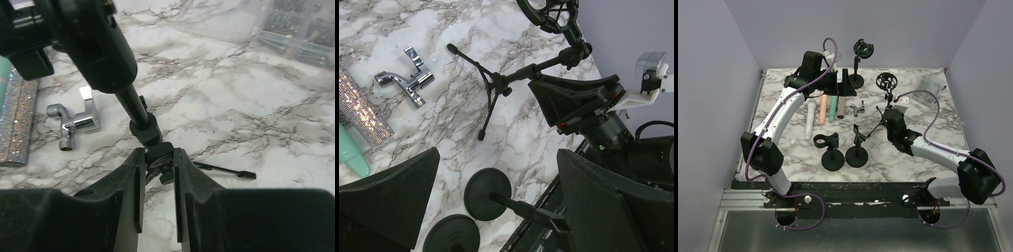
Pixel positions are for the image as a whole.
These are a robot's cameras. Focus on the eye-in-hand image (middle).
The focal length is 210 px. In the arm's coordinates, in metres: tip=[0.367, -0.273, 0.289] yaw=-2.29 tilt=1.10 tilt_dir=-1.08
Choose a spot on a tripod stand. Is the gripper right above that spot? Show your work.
Tripod stand: at (496, 84)
Going straight down, the gripper lands at: (420, 152)
Gap right in the picture ~ 0.124 m
Gap up in the picture ~ 0.134 m
Picture right, in the arm's axes = (cos(yaw), sin(yaw)) = (cos(-2.29), sin(-2.29)) = (-0.659, -0.752)
Picture up, in the arm's axes = (-sin(yaw), cos(yaw)) = (0.752, -0.659)
Move = gap right * picture right + gap up * picture up = 0.124 * (-0.659, -0.752) + 0.134 * (0.752, -0.659) = (0.019, -0.182) m
Target = tip + move = (0.367, -0.273) + (0.019, -0.182) = (0.386, -0.455) m
Length of the move = sqrt(0.019**2 + (-0.182)**2) = 0.183 m
Lined up (within 0.02 m)? 0.183 >= 0.02, so no
